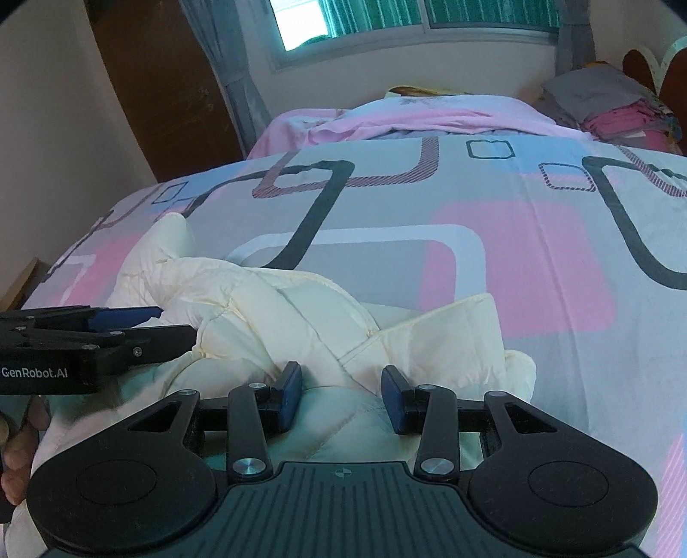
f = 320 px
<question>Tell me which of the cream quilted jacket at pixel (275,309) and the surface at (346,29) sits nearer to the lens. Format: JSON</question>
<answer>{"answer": "cream quilted jacket at pixel (275,309)"}</answer>
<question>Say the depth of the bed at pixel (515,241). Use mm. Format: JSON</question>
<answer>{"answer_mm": 240}</answer>
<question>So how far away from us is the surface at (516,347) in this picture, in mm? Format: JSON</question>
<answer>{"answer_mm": 179}</answer>
